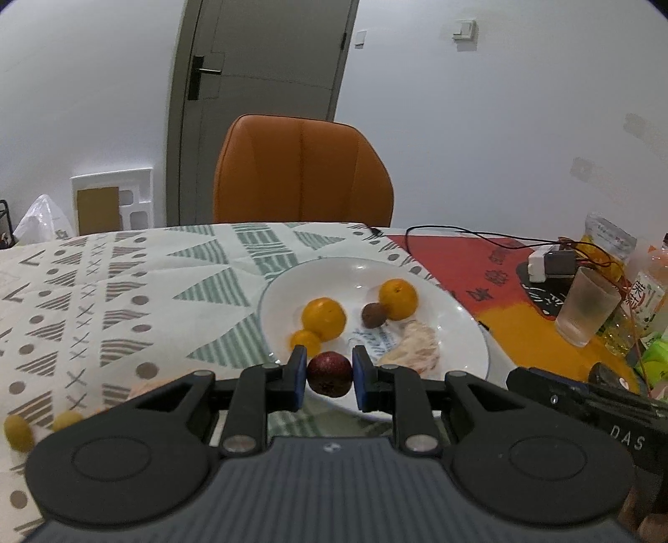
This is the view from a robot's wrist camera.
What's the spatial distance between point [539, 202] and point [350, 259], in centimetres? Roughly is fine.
Close to 68 centimetres.
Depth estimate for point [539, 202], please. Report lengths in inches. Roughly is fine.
I'd say 27 inches.
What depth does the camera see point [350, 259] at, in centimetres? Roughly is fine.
About 34 centimetres.
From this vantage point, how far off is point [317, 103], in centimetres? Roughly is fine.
About 150 centimetres.
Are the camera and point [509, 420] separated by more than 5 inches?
No
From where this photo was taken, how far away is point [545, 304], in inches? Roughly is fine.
I'd estimate 18 inches.
